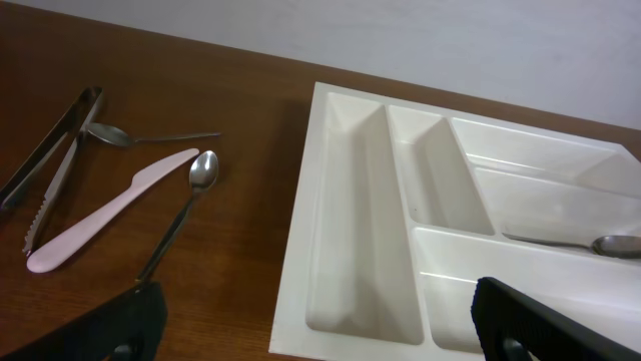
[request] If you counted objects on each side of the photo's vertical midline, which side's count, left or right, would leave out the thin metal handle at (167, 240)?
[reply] right
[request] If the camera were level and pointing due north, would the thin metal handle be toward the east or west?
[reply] west
